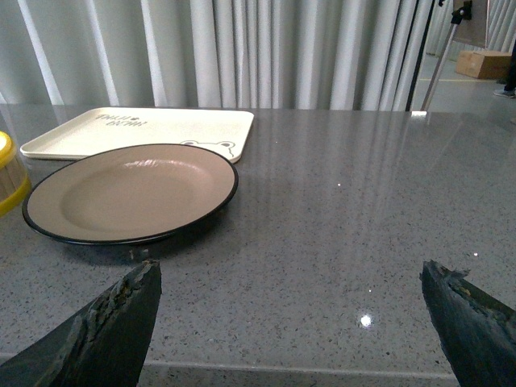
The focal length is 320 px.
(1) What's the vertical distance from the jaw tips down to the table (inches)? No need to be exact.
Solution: ~6 inches
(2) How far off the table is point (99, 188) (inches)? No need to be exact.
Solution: ~1 inch
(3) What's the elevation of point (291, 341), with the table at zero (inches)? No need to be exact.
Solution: ~0 inches
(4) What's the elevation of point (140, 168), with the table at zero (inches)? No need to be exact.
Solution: ~1 inch
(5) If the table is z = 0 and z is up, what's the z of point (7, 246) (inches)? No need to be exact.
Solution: ~0 inches
